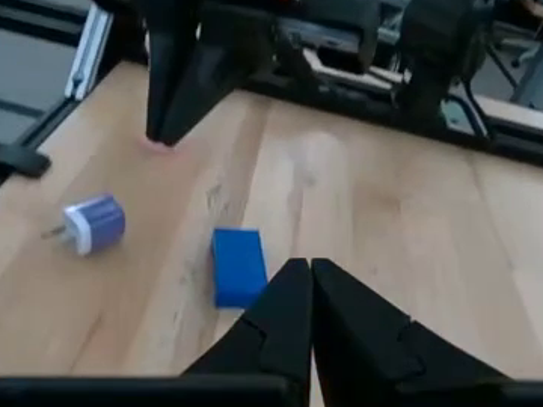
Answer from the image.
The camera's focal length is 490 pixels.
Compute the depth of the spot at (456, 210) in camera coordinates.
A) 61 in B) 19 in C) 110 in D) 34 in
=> B) 19 in
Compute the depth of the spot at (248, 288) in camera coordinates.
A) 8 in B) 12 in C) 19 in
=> B) 12 in
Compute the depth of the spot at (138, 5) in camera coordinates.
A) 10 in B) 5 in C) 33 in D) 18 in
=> A) 10 in
